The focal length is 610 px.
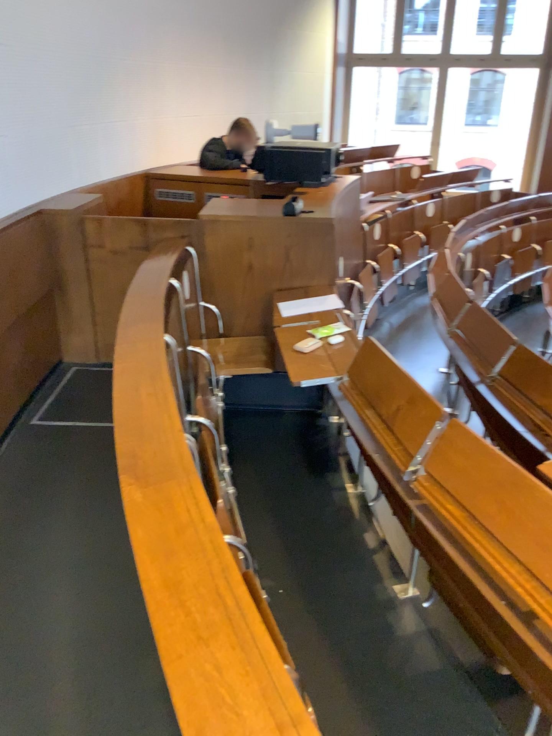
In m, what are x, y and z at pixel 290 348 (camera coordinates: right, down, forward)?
(0.06, -0.05, 2.50)

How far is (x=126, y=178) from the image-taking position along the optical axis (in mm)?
4398

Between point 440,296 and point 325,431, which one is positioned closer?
point 325,431

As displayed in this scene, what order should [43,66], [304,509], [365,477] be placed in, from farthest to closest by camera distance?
[43,66] → [365,477] → [304,509]

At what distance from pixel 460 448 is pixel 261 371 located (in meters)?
1.80

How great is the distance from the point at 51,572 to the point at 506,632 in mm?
1407

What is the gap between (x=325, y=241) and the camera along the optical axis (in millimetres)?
3195

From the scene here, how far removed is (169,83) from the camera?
4898 millimetres

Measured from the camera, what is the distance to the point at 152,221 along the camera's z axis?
3295 mm

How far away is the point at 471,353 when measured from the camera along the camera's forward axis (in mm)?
3145

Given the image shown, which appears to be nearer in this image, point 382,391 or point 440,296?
point 382,391

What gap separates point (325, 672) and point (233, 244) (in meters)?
2.11

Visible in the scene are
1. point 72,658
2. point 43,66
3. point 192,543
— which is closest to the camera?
point 192,543

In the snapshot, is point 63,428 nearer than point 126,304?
No

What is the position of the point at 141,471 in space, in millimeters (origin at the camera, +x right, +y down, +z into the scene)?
(-272, 227, 1237)

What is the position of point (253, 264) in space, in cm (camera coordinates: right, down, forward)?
(-12, -51, 328)

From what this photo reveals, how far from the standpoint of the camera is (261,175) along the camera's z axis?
14.3ft

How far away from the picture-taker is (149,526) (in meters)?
1.08

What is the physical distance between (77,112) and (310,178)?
5.03ft

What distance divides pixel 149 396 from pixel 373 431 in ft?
2.59

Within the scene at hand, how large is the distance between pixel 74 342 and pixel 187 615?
2.86 m

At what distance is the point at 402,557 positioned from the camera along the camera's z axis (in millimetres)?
2561

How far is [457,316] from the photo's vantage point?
3391 mm
